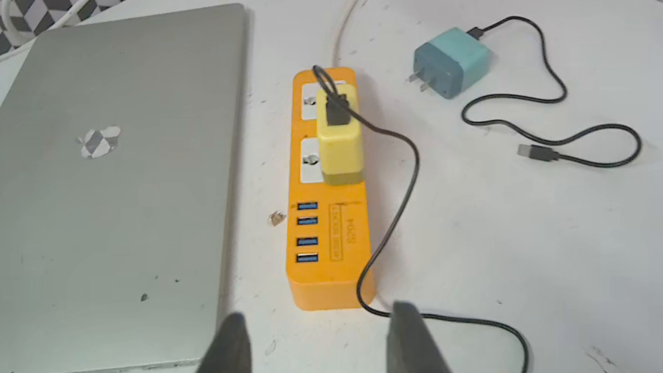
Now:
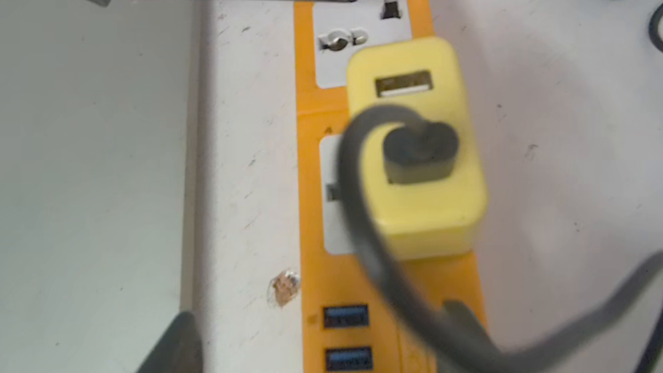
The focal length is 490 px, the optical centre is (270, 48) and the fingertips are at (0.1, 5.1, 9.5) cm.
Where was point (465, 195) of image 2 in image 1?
[353, 129]
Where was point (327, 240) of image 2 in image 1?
[302, 178]
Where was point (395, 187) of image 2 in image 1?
[328, 126]
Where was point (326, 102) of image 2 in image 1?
[303, 123]
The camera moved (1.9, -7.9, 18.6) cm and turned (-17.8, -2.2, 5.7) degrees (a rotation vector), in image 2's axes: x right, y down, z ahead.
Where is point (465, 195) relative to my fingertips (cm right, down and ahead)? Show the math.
Same point in image 1: (353, 129)
Lens distortion: small
Without the rotation = (353, 129) rotated by (17.8, 2.2, -5.7) degrees = (373, -34)
Parallax in y = -34 - 195 = -229 px
Pixels from centre = -34 - 48 = -82 px
Depth = (focal length * move down - pixels from centre * move ahead) / parallax = (490 * (-7.9) - (-82) * 18.6) / (-229) = (-3871 - (-1525.2)) / (-229) = -2345.8 / (-229) = 10.2 cm
Right of the camera ~ 4.1 cm
Down from the camera ~ 2.9 cm
From the fingertips = (right, down, depth) - fingertips = (4.1, 2.9, 10.2) - (0.1, 5.1, 9.5) = (4.0, -2.2, 0.7) cm
Between the fingers? no
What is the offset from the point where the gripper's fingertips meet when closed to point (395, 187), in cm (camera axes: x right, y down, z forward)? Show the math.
Same point in image 1: (328, 126)
Lens distortion: small
Without the rotation = (328, 126) rotated by (17.8, 2.2, -5.7) degrees = (347, -34)
Parallax in y = -34 - 187 = -221 px
Pixels from centre = -34 - 48 = -82 px
Depth = (focal length * move down - pixels from centre * move ahead) / parallax = (490 * (-7.9) - (-82) * 18.6) / (-221) = (-3871 - (-1525.2)) / (-221) = -2345.8 / (-221) = 10.6 cm
Right of the camera ~ 2.7 cm
Down from the camera ~ 2.8 cm
From the fingertips = (right, down, depth) - fingertips = (2.7, 2.8, 10.6) - (0.1, 5.1, 9.5) = (2.6, -2.3, 1.1) cm
Between the fingers? no
